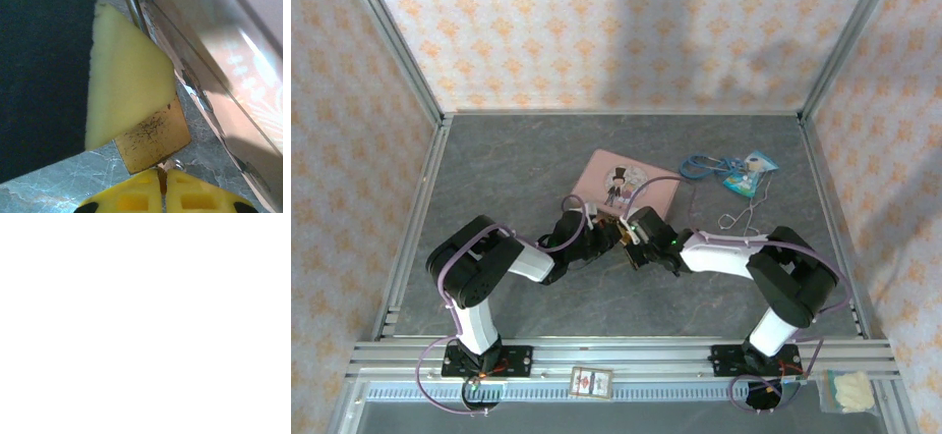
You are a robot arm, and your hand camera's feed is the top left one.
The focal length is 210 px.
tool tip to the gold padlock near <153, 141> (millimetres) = 25
